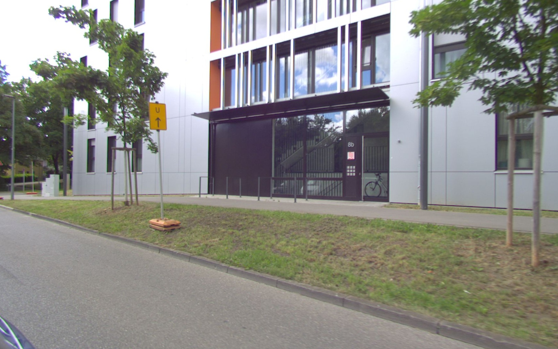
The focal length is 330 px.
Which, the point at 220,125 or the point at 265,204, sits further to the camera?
the point at 220,125

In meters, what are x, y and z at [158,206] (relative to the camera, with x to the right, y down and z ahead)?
(-3.72, 0.95, 10.27)

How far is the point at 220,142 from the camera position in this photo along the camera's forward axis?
51.2 ft

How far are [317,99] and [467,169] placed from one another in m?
5.31

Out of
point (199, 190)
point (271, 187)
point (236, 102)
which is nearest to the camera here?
point (271, 187)

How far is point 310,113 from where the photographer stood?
13.8 m

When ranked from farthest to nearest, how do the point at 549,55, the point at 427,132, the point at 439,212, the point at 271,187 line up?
the point at 271,187
the point at 427,132
the point at 439,212
the point at 549,55

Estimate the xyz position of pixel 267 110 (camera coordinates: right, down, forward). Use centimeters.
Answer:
(-48, -258, 1383)

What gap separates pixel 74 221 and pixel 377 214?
847 cm

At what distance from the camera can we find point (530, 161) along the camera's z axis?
926cm

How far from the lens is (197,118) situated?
1634 cm

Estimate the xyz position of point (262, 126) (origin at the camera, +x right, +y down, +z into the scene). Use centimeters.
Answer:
(-71, -199, 1417)

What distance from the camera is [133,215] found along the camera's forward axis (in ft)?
31.2

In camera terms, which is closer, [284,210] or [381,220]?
[381,220]

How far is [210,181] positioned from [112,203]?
212 inches

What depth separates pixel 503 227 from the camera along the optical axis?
5.74 m

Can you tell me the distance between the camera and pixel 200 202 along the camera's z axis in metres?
10.6

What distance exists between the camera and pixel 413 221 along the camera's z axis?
6531 millimetres

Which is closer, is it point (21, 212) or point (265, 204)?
point (265, 204)

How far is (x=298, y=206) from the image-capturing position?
30.6ft

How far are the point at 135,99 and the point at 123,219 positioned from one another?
3632 mm

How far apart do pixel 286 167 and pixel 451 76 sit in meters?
11.8

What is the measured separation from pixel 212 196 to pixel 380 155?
8.13 meters
